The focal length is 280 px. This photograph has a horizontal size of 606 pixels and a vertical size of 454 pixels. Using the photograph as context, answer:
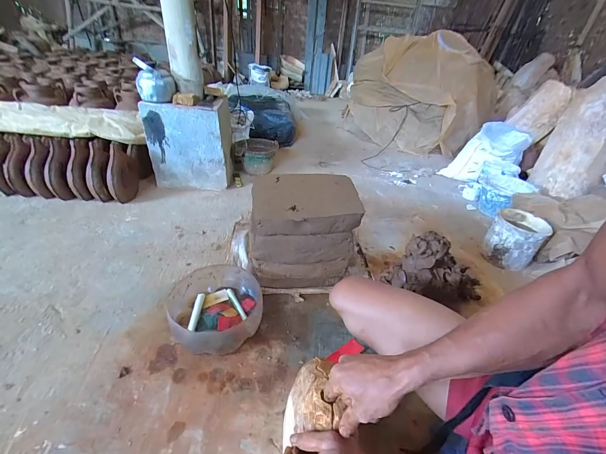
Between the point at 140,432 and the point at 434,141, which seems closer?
the point at 140,432

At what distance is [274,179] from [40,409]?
0.755m

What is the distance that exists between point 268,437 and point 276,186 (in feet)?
2.003

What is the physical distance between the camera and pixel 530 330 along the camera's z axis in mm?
316

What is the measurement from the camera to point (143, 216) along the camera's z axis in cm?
121.2

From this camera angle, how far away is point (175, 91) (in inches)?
50.54

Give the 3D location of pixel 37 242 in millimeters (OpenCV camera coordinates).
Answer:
(-969, 57, 1024)

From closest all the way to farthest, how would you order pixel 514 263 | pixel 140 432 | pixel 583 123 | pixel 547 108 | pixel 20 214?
1. pixel 140 432
2. pixel 514 263
3. pixel 20 214
4. pixel 583 123
5. pixel 547 108

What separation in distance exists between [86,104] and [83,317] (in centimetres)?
155.4

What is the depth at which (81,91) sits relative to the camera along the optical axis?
169.2cm

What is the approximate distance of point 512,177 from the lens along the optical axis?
1.402m

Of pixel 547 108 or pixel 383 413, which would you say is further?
pixel 547 108

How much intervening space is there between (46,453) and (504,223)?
4.627 ft

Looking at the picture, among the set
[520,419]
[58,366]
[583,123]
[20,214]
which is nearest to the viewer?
[520,419]

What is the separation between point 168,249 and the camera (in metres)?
1.048

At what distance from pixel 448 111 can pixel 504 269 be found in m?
1.215

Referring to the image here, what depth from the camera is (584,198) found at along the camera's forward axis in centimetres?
104.6

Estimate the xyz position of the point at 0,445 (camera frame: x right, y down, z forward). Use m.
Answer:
(-0.583, 0.421, 0.541)

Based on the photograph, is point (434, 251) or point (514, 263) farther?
point (514, 263)

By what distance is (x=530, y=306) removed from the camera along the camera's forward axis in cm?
32.4

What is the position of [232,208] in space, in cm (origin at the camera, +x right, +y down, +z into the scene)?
(-33.4, -8.7, 132.3)

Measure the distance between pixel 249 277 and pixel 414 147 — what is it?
1724 mm

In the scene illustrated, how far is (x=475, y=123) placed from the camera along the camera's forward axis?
2.141 m
